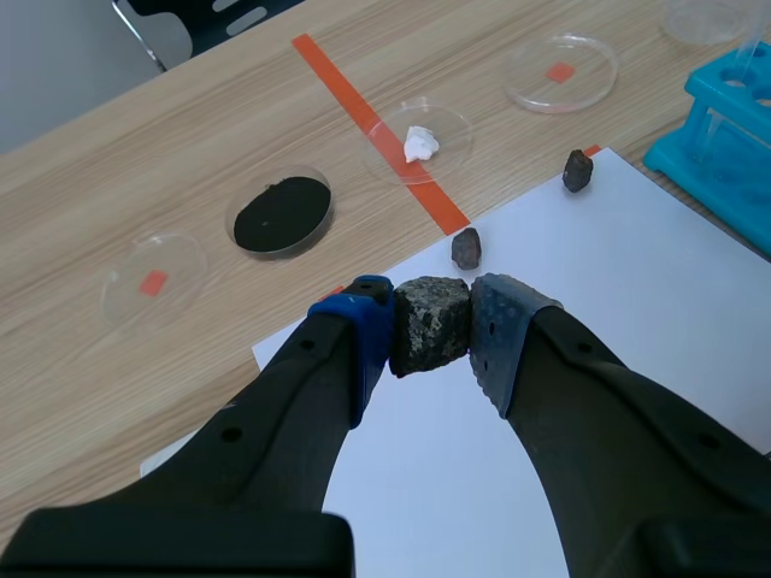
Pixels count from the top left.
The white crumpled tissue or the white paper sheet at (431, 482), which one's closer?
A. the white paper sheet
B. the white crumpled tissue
A
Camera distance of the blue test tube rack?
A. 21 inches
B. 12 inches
B
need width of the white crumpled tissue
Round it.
1 inch.
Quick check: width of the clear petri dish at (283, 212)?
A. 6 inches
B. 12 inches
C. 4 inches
C
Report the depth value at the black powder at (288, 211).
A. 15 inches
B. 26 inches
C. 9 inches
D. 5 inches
A
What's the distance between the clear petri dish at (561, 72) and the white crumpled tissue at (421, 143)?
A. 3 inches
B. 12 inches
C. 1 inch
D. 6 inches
D
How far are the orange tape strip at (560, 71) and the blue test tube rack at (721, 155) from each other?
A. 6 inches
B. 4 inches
A
